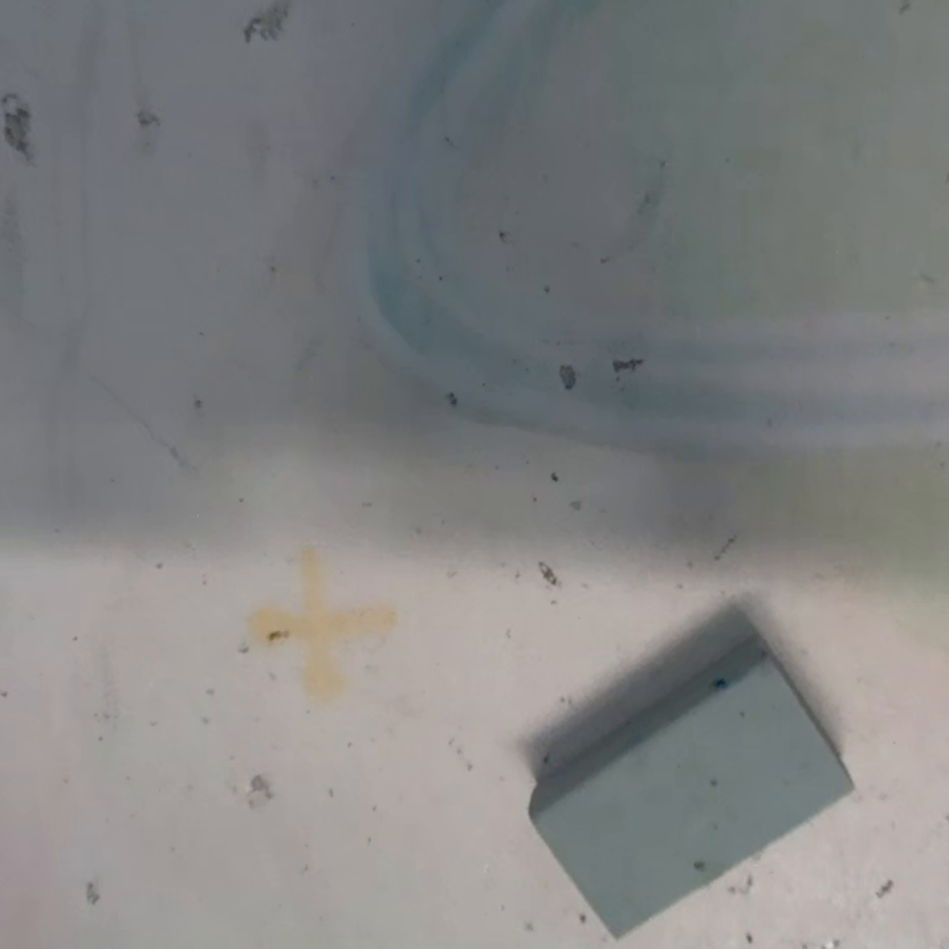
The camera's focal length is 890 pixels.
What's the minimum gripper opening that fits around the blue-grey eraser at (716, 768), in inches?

1.0in

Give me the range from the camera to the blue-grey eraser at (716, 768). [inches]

5.2in

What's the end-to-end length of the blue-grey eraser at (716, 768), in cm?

4.4cm

